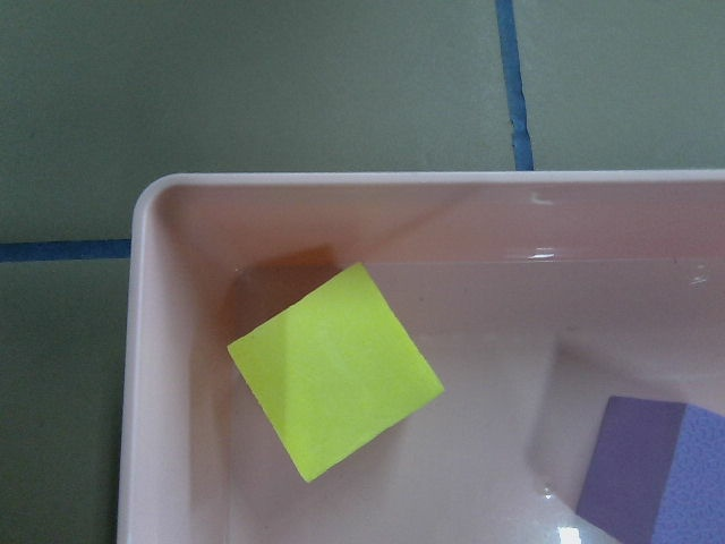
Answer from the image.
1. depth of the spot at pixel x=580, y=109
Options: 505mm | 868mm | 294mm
294mm
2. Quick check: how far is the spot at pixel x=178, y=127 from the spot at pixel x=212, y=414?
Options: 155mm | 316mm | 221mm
155mm
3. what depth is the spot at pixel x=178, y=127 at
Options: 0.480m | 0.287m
0.287m
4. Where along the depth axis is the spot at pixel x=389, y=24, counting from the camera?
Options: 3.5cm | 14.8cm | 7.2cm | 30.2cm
30.2cm
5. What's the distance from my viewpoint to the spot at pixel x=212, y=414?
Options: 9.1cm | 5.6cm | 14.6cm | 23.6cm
23.6cm
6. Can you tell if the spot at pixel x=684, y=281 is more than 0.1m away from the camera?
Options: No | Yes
Yes
